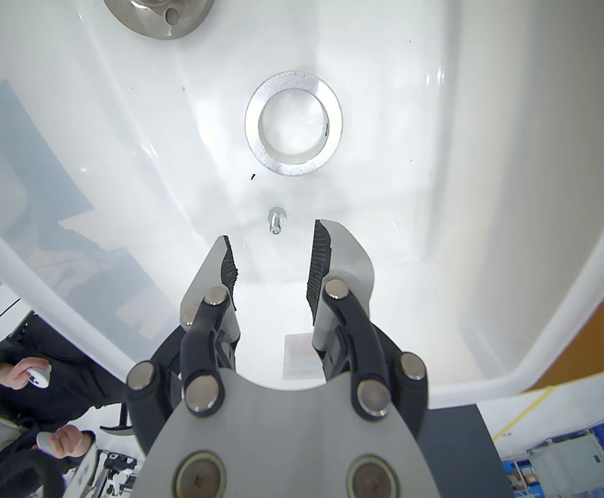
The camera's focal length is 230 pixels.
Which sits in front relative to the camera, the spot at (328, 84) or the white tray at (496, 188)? The spot at (328, 84).
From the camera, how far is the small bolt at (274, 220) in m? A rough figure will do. 0.16 m.
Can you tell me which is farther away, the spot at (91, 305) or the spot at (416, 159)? The spot at (416, 159).
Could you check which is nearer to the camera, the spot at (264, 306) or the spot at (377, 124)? The spot at (377, 124).
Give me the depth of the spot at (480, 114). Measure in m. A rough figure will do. 0.12 m.
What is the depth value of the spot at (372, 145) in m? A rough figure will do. 0.13 m.
